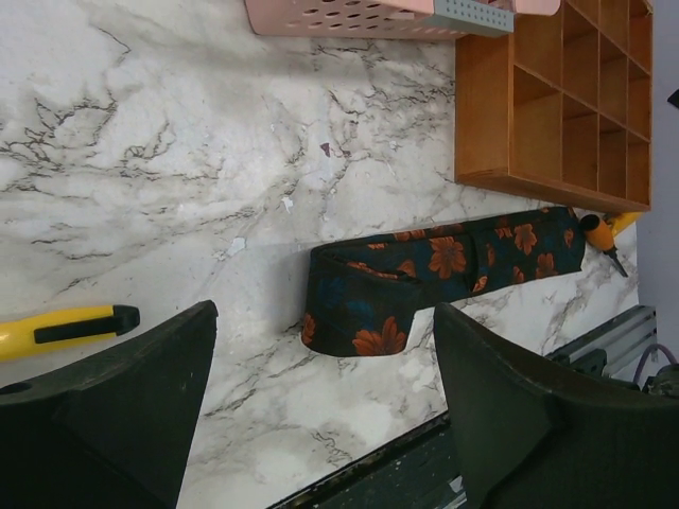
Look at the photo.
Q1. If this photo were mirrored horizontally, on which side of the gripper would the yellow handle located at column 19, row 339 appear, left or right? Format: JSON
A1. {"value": "right"}

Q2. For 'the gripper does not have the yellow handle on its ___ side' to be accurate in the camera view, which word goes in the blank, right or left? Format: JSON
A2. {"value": "right"}

